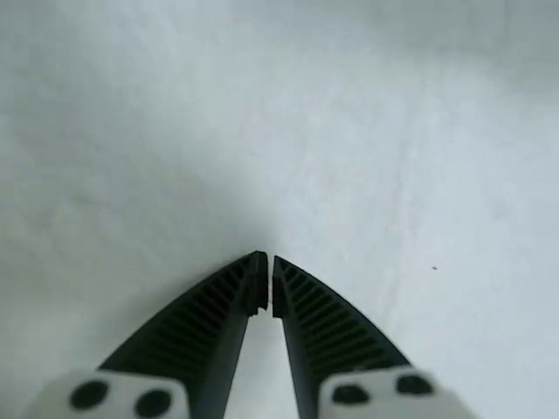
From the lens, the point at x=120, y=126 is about 12 cm away.
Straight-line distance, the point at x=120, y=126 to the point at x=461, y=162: 11 cm.
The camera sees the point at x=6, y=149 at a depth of 11 cm.
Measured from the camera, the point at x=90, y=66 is 11 cm away.
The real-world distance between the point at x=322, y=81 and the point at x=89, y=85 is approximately 7 cm.
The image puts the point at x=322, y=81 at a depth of 12 cm.
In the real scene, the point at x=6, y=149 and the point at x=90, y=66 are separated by 3 cm, point to point.
